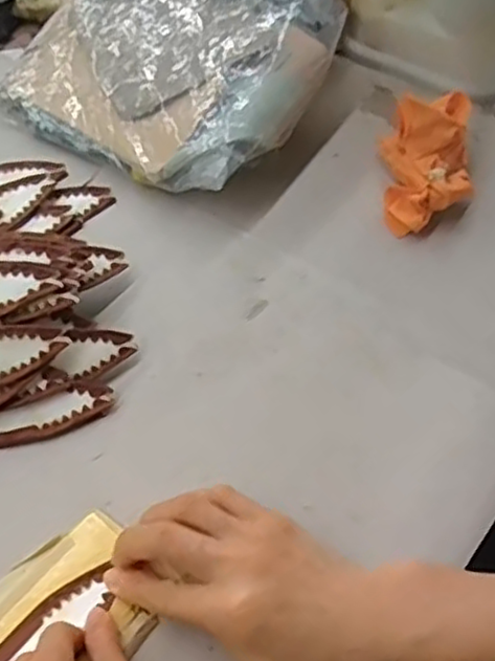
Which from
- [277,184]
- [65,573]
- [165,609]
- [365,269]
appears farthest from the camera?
[277,184]

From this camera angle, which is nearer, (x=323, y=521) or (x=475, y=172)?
(x=323, y=521)

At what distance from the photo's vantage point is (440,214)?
0.532 m

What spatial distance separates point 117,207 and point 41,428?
18.2 cm

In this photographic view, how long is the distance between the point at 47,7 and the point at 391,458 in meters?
0.479

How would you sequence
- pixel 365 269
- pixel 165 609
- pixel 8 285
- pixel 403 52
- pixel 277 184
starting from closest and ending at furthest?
pixel 165 609, pixel 8 285, pixel 365 269, pixel 277 184, pixel 403 52

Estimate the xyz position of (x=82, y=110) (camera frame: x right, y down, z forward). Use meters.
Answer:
(-0.120, -0.159, 0.551)

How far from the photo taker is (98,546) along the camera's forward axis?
14.97 inches

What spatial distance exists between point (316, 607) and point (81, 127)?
390 millimetres

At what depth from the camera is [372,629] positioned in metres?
0.319

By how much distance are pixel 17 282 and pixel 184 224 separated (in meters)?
0.138

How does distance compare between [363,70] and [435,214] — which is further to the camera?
[363,70]

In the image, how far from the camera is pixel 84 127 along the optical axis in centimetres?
54.9

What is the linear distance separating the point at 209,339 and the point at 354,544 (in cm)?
16.1

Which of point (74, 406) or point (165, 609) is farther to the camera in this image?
point (74, 406)

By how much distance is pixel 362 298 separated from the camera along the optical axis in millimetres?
484

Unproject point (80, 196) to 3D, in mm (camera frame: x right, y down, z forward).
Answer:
(-118, -94, 529)

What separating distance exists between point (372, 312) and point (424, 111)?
151 millimetres

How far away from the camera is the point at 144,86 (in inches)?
21.52

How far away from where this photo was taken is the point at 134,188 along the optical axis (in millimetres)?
536

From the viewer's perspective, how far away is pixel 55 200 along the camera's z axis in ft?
1.712

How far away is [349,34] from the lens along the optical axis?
25.10 inches

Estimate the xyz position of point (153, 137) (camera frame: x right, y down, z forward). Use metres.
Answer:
(-0.065, -0.134, 0.525)
